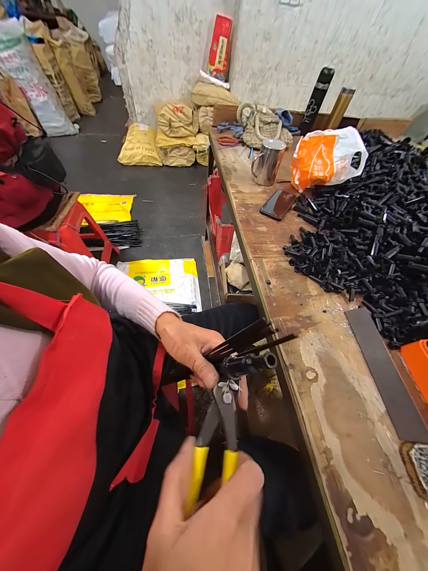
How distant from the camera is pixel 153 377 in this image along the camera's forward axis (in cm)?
39.9

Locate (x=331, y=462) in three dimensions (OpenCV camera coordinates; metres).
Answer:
(0.170, 0.256, 0.265)

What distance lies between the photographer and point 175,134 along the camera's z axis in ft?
5.931

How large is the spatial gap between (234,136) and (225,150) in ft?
0.447

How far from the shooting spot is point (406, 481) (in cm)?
25.9

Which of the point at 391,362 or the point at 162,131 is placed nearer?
the point at 391,362

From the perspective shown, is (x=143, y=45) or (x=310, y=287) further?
(x=143, y=45)

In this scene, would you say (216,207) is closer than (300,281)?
No

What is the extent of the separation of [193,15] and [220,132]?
164.1 centimetres

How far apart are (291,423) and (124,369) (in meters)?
0.873

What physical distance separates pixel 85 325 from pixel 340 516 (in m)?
0.400

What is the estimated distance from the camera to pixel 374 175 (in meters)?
0.635

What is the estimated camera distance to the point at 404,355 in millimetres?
355

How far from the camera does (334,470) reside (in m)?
0.260

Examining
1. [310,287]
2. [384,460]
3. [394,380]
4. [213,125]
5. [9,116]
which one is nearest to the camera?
[384,460]

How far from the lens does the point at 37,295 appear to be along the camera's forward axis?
16.4 cm

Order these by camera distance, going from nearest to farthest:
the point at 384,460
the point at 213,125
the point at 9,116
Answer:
1. the point at 384,460
2. the point at 9,116
3. the point at 213,125

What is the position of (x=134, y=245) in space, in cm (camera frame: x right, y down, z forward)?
(-60.6, -30.6, 139.8)

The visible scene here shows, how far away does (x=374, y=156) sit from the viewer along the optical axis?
0.701 metres

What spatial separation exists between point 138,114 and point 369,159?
2396 mm

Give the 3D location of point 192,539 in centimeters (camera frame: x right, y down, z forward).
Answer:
(-1.5, 18.0, 13.0)

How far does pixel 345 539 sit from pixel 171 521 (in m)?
0.254

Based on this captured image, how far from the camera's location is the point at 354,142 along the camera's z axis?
54.0 centimetres
